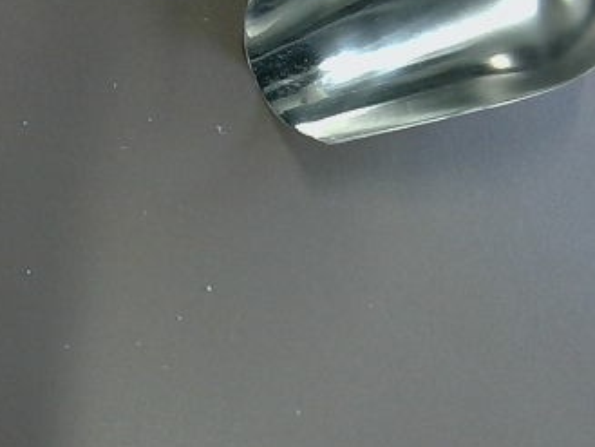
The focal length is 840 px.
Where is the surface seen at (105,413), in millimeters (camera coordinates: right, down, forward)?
(-76, 75, 329)

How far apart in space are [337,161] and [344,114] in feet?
0.076

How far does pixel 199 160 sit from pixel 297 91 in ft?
0.154

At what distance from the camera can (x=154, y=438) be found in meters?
0.332

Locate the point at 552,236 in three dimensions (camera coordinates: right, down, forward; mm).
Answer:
(104, 5, 349)

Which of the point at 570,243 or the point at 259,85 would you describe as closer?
the point at 259,85

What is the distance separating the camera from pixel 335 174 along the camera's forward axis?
33.6 cm

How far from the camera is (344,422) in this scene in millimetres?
342

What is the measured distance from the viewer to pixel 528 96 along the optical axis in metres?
0.312

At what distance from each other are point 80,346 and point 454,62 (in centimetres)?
18.1

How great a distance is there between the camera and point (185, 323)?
331 mm

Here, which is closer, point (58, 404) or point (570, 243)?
point (58, 404)

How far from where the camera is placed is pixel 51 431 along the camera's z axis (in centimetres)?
32.6

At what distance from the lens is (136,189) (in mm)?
326

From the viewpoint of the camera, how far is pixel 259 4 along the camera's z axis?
0.312 metres

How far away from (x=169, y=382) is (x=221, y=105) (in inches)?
4.40

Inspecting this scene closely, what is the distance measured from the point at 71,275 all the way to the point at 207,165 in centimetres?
6.9

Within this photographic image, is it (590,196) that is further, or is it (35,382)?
(590,196)

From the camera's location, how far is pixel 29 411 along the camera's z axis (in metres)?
0.325

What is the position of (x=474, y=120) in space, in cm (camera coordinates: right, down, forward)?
(7.1, -4.2, 34.2)

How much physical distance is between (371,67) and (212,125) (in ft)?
0.216
